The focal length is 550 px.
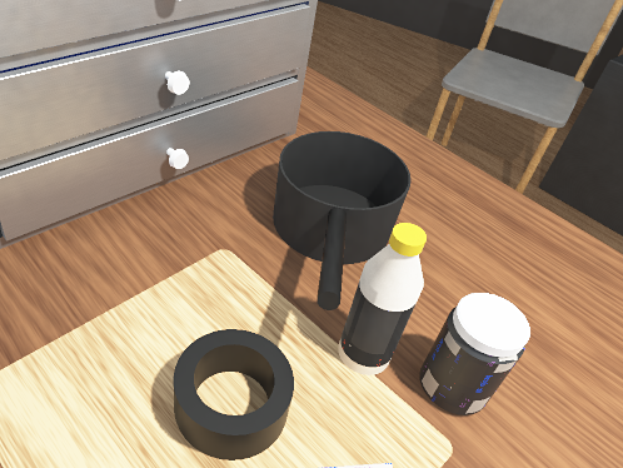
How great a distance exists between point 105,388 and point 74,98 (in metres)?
0.316

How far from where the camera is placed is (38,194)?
61.7 cm

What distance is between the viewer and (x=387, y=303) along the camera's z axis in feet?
1.694

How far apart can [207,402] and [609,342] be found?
1.589ft

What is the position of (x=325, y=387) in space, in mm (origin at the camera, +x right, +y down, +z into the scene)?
(14, 160, 573)

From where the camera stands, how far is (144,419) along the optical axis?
51.0cm

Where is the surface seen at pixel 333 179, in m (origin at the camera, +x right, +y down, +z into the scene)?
(0.031, -0.081, 0.823)

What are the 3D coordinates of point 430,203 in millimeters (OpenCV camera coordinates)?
(177, -46, 843)

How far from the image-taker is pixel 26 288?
1.968 feet

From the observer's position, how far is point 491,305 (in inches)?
21.21

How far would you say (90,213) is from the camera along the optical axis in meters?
0.707

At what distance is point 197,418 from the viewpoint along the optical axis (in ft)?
1.543

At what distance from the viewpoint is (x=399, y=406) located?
0.573 m

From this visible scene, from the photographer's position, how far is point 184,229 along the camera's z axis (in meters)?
0.715
